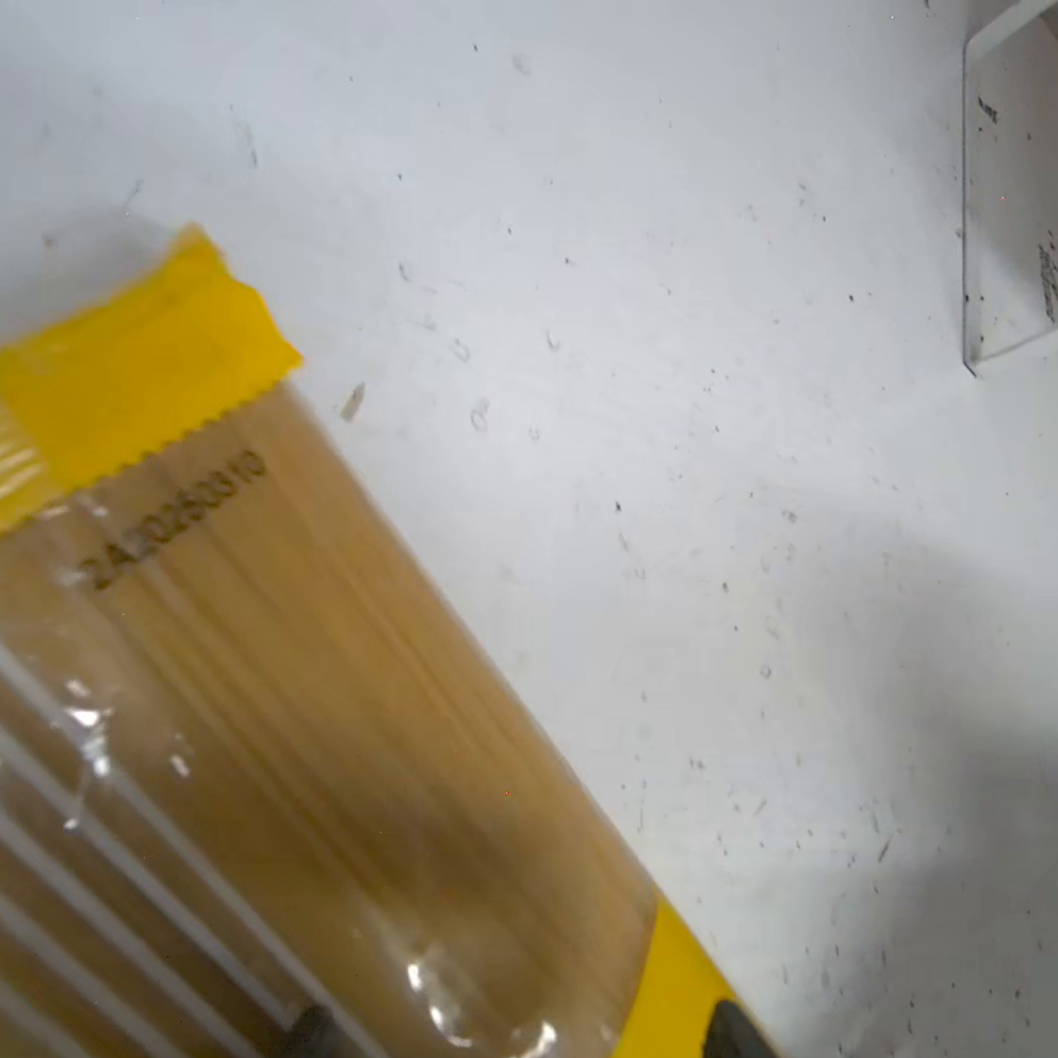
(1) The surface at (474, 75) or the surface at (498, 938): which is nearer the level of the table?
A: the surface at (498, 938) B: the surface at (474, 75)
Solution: B
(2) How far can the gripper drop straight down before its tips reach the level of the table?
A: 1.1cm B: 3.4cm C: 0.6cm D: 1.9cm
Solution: B
